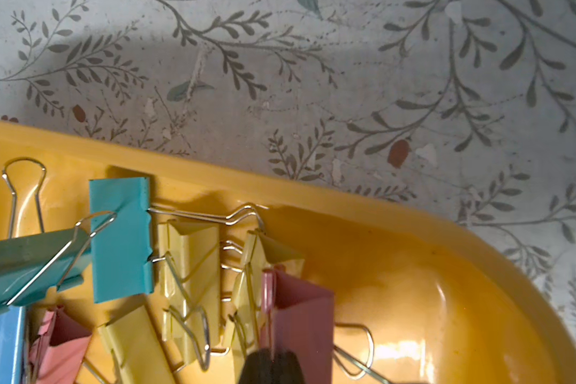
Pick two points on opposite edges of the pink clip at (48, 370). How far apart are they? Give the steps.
Real size ≈ 2.2 cm
Endpoints: (32, 364), (75, 380)
Size in pixels = √((75 - 32)² + (380 - 364)²) = 46 px
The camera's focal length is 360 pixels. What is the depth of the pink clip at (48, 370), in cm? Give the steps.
Depth = focal length · real size / size in pixels = 360 · 2.2 / 46 = 17.2 cm
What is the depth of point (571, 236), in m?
0.133
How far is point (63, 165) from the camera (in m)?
0.176
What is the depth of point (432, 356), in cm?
14.2
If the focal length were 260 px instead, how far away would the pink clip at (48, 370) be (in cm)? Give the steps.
Depth = focal length · real size / size in pixels = 260 · 2.2 / 46 = 12.4 cm
